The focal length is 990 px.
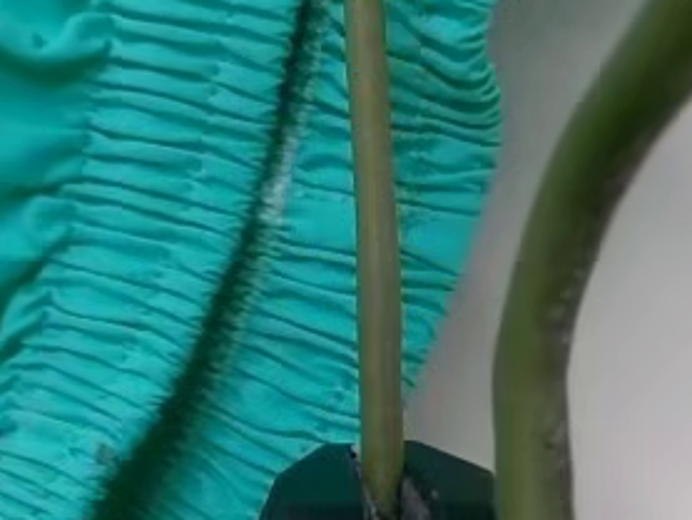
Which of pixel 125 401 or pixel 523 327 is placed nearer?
pixel 523 327

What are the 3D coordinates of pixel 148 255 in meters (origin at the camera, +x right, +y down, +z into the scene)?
(-0.021, 0.000, 0.106)

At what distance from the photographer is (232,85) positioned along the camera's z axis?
107 mm

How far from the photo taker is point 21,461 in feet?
0.329

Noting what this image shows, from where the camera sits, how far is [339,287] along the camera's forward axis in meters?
0.108

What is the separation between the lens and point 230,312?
108 millimetres

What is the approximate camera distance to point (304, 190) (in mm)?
109

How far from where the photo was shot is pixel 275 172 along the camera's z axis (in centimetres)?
11.0

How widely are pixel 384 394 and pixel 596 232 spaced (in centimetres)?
3.1

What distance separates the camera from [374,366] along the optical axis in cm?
8.6

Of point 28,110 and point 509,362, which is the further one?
point 28,110

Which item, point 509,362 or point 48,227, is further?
point 48,227

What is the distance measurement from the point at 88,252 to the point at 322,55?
0.109 ft

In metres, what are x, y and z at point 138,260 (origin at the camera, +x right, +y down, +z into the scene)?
(-0.022, 0.000, 0.106)

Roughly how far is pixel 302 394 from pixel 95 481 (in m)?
0.024

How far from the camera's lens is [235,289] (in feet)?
0.356

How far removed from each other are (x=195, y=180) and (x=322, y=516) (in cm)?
4.7

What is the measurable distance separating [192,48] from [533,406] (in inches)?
2.48

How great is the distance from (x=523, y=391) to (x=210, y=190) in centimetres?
5.6

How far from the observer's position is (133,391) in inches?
4.01

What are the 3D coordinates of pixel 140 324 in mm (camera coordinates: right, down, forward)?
(-22, 7, 104)
